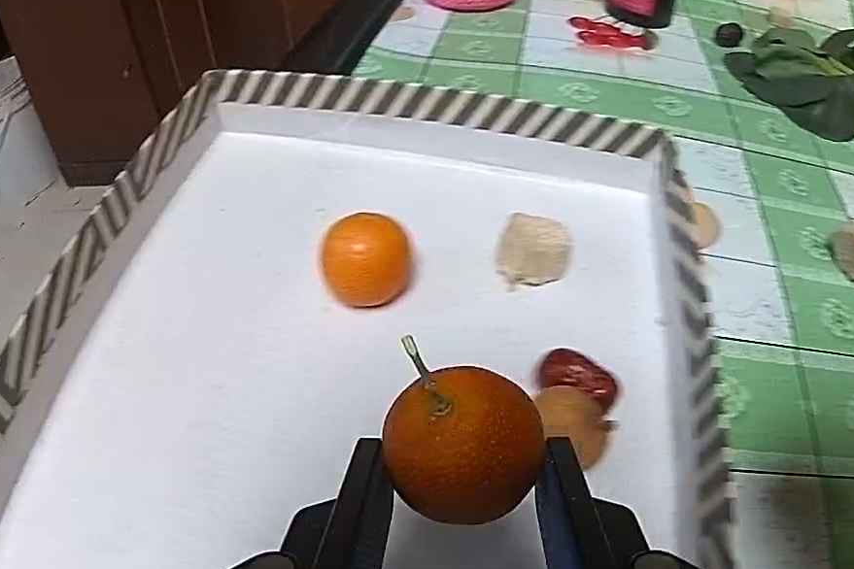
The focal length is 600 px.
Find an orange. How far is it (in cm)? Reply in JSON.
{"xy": [363, 257], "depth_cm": 20.2}
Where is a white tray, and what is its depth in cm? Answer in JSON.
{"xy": [201, 398], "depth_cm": 18.9}
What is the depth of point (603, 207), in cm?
26.6
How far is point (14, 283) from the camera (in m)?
1.23
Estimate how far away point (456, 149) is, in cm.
27.4
